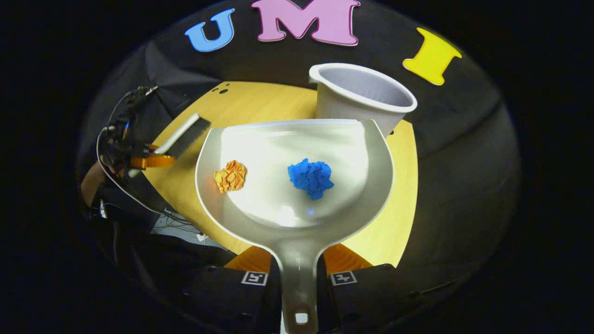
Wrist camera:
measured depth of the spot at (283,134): 0.174 metres
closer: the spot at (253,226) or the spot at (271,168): The spot at (253,226)
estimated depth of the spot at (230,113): 0.386 metres
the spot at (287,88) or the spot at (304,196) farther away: The spot at (287,88)
